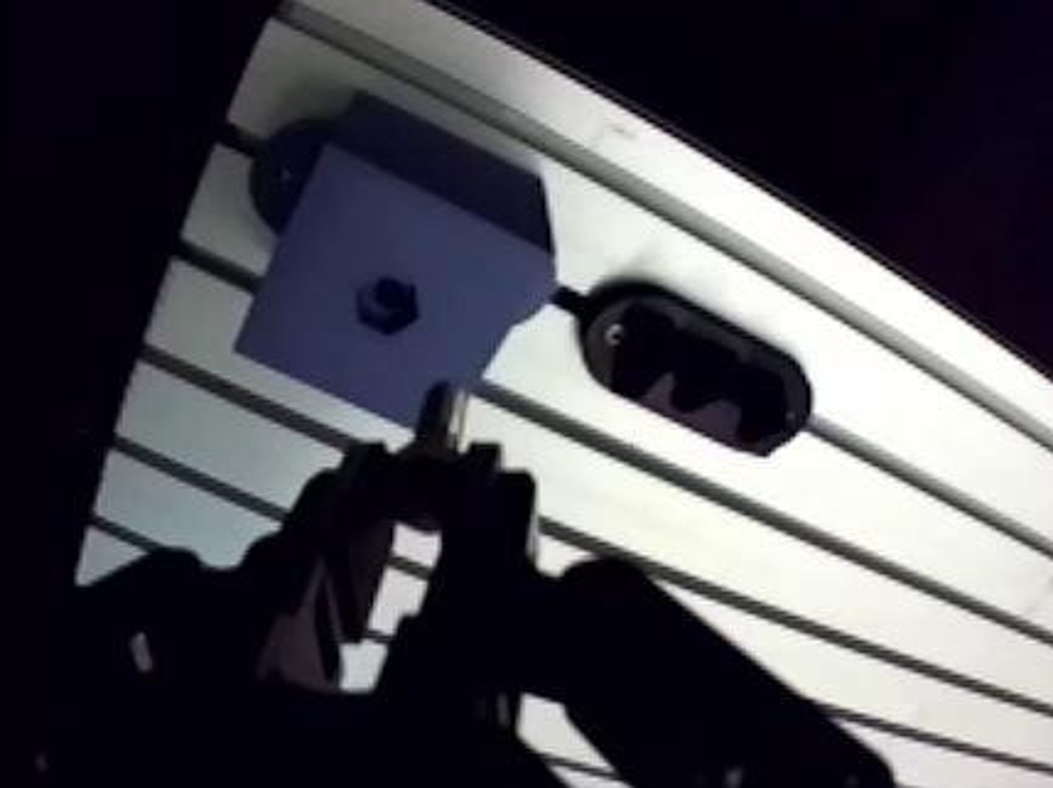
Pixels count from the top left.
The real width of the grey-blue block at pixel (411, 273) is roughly 7.5 cm.
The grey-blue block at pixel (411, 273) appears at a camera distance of 27.2 cm.
